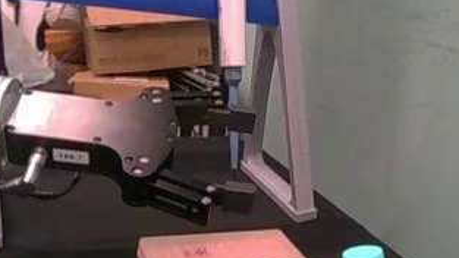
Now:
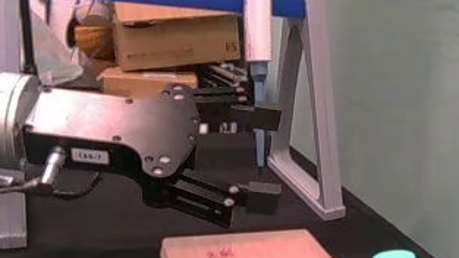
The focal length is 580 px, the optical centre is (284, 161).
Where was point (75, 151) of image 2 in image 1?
[56, 152]
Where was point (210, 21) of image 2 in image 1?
[182, 26]
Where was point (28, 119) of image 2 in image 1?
[10, 120]
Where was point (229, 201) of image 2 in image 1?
[206, 200]
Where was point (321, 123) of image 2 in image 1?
[293, 127]
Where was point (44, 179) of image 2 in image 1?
[26, 178]
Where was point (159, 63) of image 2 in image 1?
[130, 68]
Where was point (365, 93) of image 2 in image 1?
[336, 98]
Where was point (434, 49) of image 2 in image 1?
[403, 56]
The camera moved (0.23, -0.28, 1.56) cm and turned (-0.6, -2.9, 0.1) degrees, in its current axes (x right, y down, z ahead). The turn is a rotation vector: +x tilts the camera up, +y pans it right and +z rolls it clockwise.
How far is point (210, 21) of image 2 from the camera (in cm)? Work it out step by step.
Match in image 1: (182, 26)
Lens distortion: small
Without the rotation = (182, 26) rotated by (0.6, 2.9, -0.1) degrees = (212, 21)
Parallax in x = 212 - 210 = 2 px, too small to triangulate
Estimated depth ≈ 190.8 cm
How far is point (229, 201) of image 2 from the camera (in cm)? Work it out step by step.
Match in image 1: (206, 200)
Lens distortion: small
Without the rotation = (206, 200) rotated by (0.6, 2.9, -0.1) degrees = (236, 194)
Parallax in x = 236 - 229 = 7 px, too small to triangulate
Estimated depth ≈ 31.1 cm
